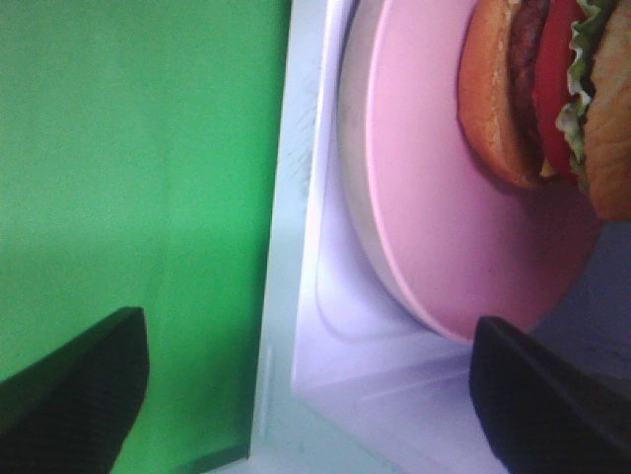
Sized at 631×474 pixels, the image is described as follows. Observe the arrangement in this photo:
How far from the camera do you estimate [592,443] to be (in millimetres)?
81

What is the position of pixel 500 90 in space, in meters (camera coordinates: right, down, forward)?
(0.079, -0.055, 0.212)

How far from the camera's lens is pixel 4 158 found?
0.585 ft

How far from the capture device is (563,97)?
0.629 feet

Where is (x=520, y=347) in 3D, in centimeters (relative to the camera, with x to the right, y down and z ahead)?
(4.3, 2.7, 10.5)

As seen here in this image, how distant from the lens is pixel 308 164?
0.193m

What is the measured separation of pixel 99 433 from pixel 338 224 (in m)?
0.132

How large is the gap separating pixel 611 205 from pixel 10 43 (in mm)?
232

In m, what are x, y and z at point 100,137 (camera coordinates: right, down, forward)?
(-0.085, -0.032, 0.196)

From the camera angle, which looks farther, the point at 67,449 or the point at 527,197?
the point at 527,197

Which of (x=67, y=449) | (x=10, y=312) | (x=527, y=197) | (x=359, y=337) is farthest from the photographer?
(x=527, y=197)

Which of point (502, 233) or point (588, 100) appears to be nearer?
point (588, 100)

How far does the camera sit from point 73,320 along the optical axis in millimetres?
198

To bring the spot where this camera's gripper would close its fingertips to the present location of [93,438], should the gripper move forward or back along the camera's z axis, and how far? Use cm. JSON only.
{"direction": "back", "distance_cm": 3.2}

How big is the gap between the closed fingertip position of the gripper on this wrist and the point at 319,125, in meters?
0.096

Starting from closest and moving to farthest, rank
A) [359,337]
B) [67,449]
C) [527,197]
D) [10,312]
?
1. [67,449]
2. [10,312]
3. [359,337]
4. [527,197]

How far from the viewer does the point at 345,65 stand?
0.186 metres

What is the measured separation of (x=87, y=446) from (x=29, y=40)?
153 mm

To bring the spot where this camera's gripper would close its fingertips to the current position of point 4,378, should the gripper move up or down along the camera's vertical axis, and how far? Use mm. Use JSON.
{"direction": "down", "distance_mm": 29}

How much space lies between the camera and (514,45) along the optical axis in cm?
20.8

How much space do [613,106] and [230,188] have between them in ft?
0.520

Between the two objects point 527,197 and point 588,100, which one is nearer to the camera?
point 588,100

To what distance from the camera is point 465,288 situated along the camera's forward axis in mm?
238

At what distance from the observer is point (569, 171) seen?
0.210 metres

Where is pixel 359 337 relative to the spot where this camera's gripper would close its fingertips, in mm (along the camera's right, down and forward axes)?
(20, 23, 104)

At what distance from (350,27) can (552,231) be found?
169 mm

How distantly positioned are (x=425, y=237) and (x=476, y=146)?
49 millimetres
